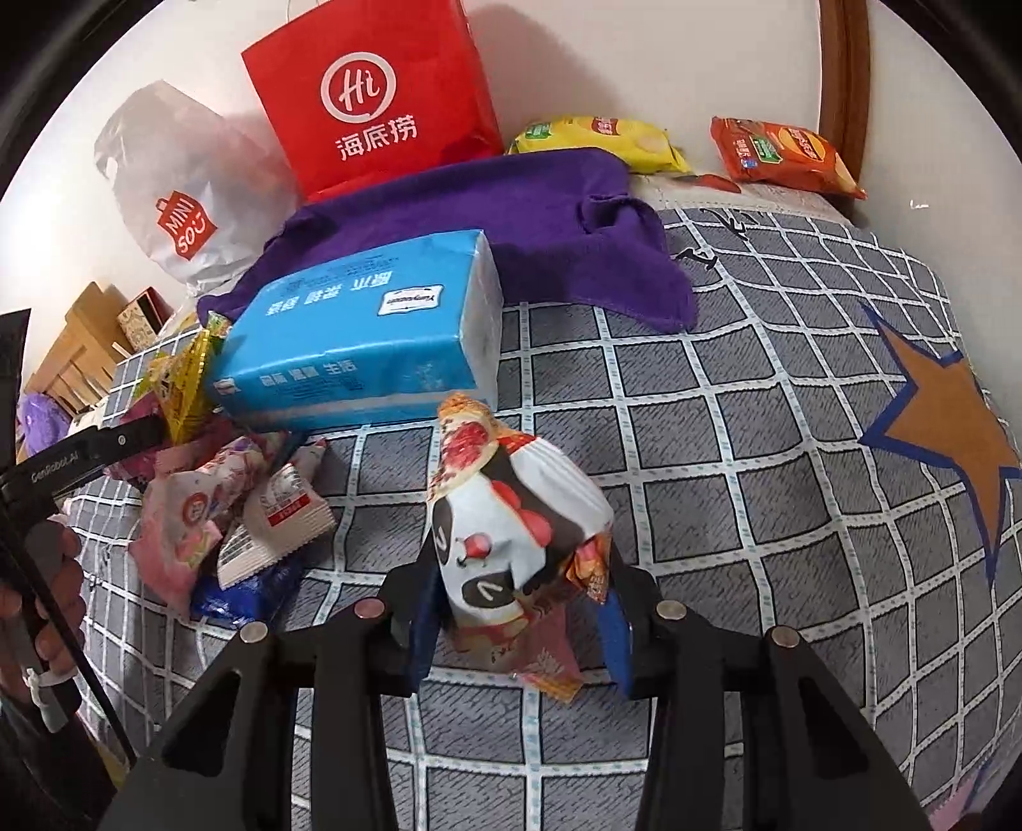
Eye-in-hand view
In the real world, how wide is the panda packet?
4 cm

Estimate depth: the purple towel.
A: 14 cm B: 4 cm C: 26 cm D: 7 cm
C

What is the distance between the panda packet at (519, 526) and the yellow bag at (640, 145), measured point to point?
A: 40 cm B: 22 cm
A

